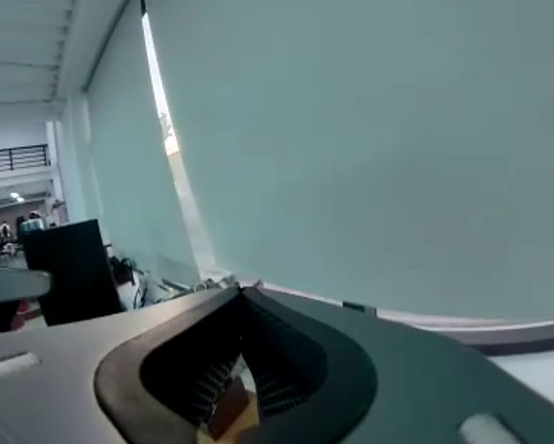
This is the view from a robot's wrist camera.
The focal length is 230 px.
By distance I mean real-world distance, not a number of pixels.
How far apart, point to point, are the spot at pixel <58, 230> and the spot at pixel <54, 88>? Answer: 278 cm
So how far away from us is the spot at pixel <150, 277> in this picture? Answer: 144 cm
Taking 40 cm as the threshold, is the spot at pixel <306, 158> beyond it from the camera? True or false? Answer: True
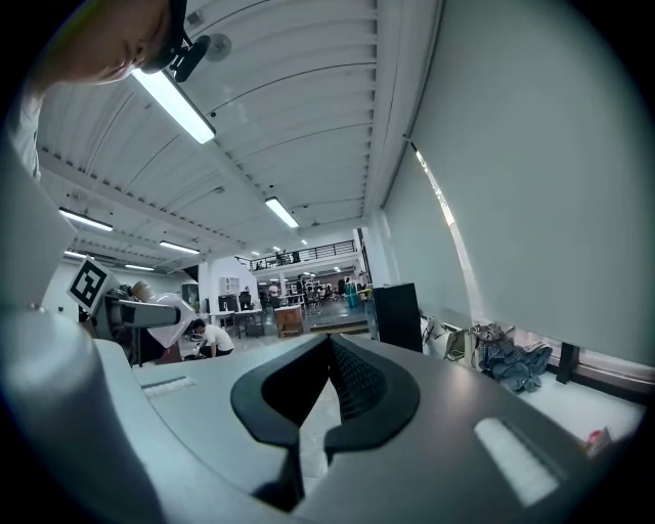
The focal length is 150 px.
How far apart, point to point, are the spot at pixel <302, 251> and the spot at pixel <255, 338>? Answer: 292 cm
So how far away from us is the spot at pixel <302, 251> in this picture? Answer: 482 cm
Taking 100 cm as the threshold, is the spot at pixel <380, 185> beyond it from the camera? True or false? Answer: True
